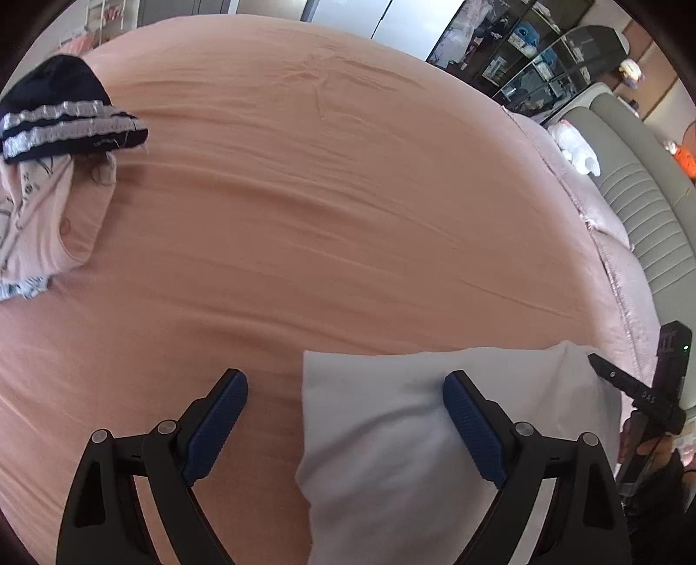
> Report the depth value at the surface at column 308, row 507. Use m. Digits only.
0.099
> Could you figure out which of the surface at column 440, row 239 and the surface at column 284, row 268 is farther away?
surface at column 440, row 239
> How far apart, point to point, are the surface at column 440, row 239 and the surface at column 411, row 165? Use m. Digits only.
0.098
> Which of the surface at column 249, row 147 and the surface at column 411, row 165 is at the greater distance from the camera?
surface at column 411, row 165
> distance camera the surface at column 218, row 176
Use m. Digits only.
0.162
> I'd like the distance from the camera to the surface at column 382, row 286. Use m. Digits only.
0.169
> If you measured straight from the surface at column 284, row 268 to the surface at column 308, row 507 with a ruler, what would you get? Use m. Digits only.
0.130
